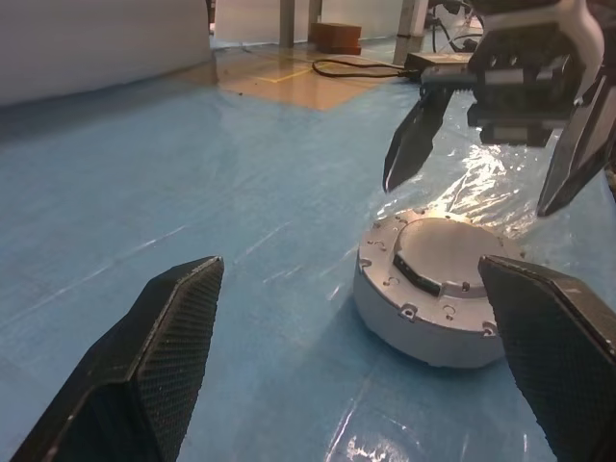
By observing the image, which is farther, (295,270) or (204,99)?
(204,99)

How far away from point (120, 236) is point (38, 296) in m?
0.069

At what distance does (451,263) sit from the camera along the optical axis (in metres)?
0.190

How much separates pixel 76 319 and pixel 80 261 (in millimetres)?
56

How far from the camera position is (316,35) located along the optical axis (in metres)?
0.988

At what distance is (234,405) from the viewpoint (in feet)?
0.569

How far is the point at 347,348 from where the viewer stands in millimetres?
204

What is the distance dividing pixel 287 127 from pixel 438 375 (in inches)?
14.71

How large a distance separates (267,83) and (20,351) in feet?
1.963

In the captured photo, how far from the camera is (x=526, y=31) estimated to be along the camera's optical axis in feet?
0.624

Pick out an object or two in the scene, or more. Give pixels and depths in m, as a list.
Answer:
- motor housing (413,322): 0.173 m

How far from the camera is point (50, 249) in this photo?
263 mm

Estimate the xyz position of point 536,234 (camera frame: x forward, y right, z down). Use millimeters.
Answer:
(309, 187, 1)

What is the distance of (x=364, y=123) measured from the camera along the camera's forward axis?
0.516 m

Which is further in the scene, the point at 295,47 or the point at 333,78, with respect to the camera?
the point at 295,47

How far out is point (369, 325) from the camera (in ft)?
0.651

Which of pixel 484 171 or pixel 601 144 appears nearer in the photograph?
pixel 601 144

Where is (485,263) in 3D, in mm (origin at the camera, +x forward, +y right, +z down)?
(100, 47, 8)
